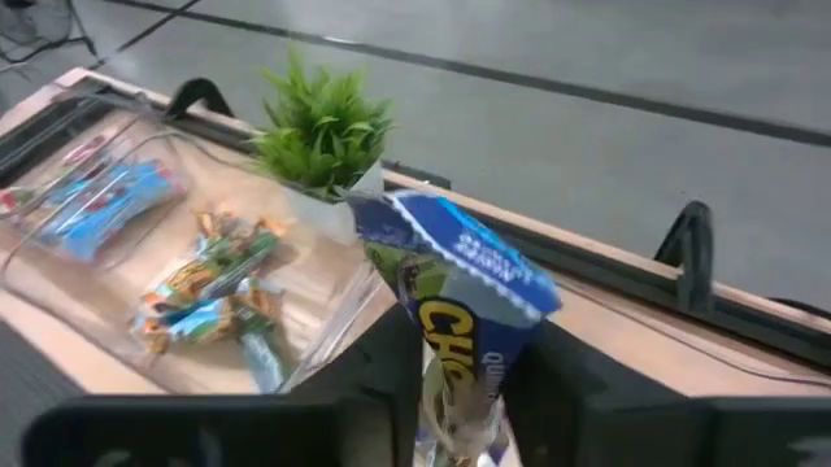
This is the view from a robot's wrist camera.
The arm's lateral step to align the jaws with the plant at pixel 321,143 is 8.0 cm to the left.
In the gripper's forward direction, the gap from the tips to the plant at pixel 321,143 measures 21.7 cm.
